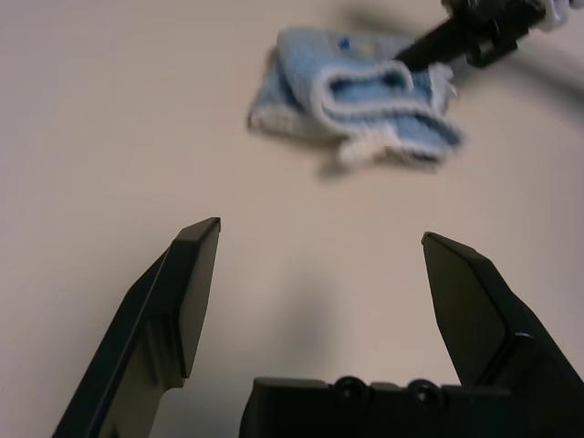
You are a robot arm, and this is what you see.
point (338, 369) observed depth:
7.8 inches.
